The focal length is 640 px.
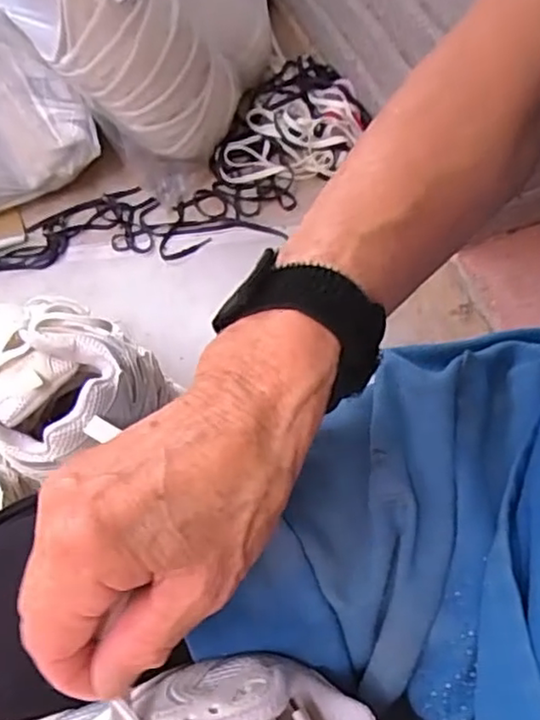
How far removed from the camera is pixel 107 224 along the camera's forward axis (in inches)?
38.42

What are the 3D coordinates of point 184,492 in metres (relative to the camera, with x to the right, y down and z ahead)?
(-0.027, 0.041, 0.191)

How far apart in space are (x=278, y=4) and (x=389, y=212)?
118.3 cm

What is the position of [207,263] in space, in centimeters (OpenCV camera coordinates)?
(-9.1, -12.6, 93.5)

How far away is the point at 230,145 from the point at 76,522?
36.28 inches

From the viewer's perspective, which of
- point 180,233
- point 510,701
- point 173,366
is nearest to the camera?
point 510,701

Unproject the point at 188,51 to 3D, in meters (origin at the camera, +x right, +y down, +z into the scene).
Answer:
(-0.111, -0.385, 0.907)

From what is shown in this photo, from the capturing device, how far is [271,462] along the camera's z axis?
20.4cm

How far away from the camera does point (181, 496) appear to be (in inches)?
7.50

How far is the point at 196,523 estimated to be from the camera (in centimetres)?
18.9

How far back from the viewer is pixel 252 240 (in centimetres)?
95.0

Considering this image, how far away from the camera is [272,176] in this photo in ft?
3.31

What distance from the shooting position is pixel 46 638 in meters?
0.19

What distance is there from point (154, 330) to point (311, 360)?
2.209 feet

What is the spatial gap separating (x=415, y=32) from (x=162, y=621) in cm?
84.9

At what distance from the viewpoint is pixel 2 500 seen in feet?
1.63

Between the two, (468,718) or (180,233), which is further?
(180,233)

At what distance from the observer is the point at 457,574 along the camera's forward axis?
28.4 cm

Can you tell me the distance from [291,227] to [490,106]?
0.71 m

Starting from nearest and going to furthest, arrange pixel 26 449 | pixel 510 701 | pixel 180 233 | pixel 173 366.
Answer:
1. pixel 510 701
2. pixel 26 449
3. pixel 173 366
4. pixel 180 233

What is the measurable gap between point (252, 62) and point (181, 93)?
0.698ft

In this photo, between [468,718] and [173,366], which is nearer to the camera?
[468,718]
